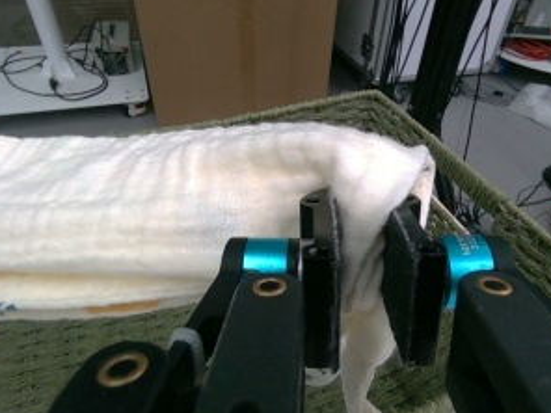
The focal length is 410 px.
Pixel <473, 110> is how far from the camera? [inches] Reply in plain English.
Relative to the camera, pixel <473, 110> sits at a depth of 75.5 in.
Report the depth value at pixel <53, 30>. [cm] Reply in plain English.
The estimated depth of pixel <53, 30> from the camera is 177.6 cm.
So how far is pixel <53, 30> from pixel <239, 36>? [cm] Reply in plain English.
Pixel <53, 30> and pixel <239, 36> are 80.6 cm apart.
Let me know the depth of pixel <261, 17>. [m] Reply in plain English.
In this image, the depth of pixel <261, 17> is roughly 1.572 m.
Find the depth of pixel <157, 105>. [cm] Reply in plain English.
The camera is separated from pixel <157, 105> by 173.2 cm.
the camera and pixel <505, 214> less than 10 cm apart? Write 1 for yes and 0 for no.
0
